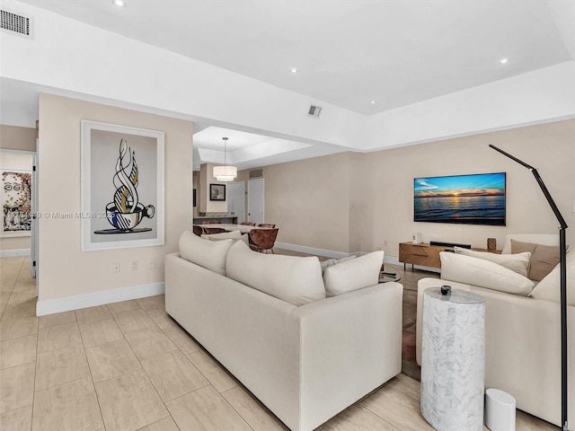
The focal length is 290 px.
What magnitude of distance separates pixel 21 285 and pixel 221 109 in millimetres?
3956

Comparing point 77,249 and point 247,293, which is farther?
point 77,249

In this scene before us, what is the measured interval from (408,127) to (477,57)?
184 cm

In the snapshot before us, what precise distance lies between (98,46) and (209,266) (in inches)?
107

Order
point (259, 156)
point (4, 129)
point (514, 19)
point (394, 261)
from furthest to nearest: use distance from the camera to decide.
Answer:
point (259, 156) > point (394, 261) > point (4, 129) > point (514, 19)

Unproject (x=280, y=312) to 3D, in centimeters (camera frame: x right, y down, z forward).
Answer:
(-4, 51, 156)

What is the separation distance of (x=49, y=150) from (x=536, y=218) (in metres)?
6.47

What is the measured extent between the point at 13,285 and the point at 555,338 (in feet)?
20.3

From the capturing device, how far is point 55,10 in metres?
2.84

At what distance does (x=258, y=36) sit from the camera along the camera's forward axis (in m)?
3.22

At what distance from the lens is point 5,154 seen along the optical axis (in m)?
6.58

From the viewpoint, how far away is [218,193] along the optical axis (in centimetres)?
936

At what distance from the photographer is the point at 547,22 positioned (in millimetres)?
2945

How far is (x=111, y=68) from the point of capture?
325cm

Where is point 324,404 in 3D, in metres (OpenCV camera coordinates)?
(0.20, 1.00, 1.55)

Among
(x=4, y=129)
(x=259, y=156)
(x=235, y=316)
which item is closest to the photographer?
(x=235, y=316)

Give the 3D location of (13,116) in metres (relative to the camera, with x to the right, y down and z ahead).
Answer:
(-3.97, -1.44, 4.23)

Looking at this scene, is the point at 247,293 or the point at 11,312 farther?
the point at 11,312

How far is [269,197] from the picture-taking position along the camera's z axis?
28.6 ft

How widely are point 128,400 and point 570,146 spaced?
18.9 feet

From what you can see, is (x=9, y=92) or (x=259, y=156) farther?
(x=259, y=156)

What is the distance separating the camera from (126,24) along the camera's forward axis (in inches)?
120

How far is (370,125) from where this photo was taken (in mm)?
6117
